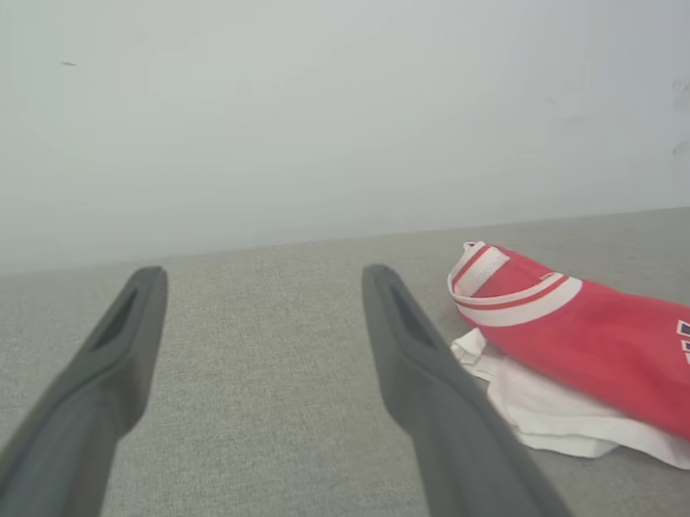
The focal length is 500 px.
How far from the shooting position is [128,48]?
48.9 cm

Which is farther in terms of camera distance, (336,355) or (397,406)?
(336,355)

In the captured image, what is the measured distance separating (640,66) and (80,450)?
0.826 metres

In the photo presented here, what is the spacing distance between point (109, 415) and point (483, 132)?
2.194ft

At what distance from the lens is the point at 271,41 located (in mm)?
534

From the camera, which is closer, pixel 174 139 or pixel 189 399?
pixel 189 399

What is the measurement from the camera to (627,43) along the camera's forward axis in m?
0.681

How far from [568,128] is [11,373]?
28.29 inches

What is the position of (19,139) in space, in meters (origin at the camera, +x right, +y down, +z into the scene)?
(-0.353, -0.130, 0.491)

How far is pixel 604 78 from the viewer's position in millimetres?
695

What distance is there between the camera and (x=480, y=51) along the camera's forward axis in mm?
619

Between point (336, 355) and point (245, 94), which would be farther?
point (245, 94)

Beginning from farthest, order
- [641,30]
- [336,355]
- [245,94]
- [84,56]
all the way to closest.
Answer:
[641,30]
[245,94]
[84,56]
[336,355]

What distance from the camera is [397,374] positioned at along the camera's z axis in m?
0.083

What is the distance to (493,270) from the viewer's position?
33.5 cm

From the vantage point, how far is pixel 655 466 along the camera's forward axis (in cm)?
28.2

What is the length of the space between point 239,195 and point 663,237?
0.467 metres

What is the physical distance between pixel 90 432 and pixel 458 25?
63.2 centimetres

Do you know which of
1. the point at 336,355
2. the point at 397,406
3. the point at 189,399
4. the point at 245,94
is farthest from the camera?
the point at 245,94

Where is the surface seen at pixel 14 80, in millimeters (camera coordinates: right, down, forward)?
(-342, -186, 465)

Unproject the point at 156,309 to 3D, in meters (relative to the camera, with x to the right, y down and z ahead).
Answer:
(-0.036, 0.010, 0.092)

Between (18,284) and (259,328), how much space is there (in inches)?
9.19

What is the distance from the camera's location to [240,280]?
0.419m
